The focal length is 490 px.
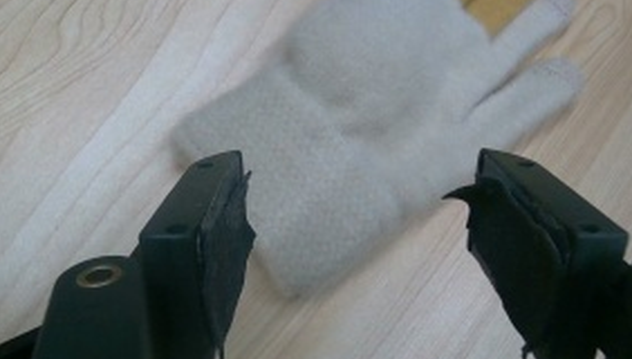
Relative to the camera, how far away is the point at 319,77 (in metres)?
0.185

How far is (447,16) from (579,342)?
16.1 cm

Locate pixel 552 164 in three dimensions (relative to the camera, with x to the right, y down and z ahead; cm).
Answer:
(10.2, -0.6, 20.8)

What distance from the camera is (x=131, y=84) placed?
0.624ft

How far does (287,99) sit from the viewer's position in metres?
0.187

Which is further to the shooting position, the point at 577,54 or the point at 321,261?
the point at 577,54

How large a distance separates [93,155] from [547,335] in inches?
6.26

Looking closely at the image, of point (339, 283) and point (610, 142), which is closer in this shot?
point (339, 283)

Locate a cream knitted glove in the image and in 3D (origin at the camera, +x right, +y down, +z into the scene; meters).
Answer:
[379,106], at (0.025, -0.028, 0.191)

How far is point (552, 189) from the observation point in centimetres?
8.9

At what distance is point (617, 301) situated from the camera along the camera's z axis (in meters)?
0.073

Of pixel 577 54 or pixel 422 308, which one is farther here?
pixel 577 54

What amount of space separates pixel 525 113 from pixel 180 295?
0.601 ft

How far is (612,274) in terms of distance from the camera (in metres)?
0.074

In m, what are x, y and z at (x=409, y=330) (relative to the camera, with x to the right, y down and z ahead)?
(0.034, 0.055, 0.174)

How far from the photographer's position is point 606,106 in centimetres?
22.3

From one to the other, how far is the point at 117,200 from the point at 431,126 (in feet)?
0.412

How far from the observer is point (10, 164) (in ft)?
0.566
